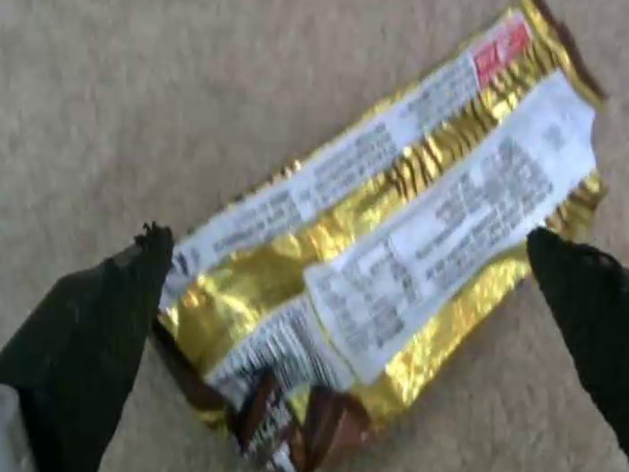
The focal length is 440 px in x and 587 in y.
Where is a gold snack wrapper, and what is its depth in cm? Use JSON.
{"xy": [320, 300], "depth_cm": 12.5}
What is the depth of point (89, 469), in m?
0.081
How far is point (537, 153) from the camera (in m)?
0.156
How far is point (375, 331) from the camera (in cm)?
12.6
